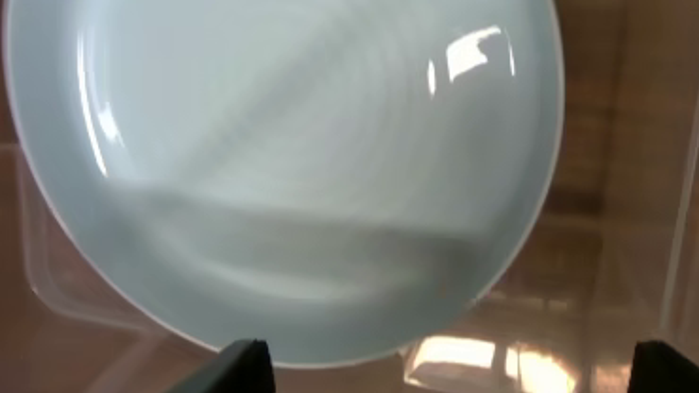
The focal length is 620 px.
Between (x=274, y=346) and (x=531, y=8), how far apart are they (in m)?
0.14

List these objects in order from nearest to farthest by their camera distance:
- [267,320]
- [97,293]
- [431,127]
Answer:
1. [431,127]
2. [267,320]
3. [97,293]

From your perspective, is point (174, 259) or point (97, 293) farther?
point (97, 293)

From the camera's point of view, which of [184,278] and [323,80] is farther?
[184,278]

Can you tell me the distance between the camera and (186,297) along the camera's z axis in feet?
0.77

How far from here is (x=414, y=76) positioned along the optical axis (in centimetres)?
19.5

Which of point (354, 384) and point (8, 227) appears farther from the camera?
point (8, 227)

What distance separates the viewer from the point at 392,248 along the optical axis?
0.21m

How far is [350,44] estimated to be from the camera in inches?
7.88

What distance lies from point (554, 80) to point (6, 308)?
27.3 cm

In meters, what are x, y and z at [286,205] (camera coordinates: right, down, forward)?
(-0.021, 0.003, 0.223)

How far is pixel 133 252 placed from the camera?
23.8 centimetres

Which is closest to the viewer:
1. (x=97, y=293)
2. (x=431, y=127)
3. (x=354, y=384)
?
(x=431, y=127)

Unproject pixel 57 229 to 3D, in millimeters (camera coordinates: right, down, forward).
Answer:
(-126, 14, 290)

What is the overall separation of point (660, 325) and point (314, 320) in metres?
0.12

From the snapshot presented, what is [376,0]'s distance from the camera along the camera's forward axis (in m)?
0.19

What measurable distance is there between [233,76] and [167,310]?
0.09 m

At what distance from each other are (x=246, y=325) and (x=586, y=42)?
15.2 centimetres

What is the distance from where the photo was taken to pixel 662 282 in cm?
20.2

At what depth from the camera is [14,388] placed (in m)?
0.33

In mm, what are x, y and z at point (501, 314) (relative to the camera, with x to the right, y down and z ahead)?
(57, 44, 227)

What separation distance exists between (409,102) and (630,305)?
10.6 centimetres

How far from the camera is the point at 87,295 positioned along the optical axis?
0.964 feet
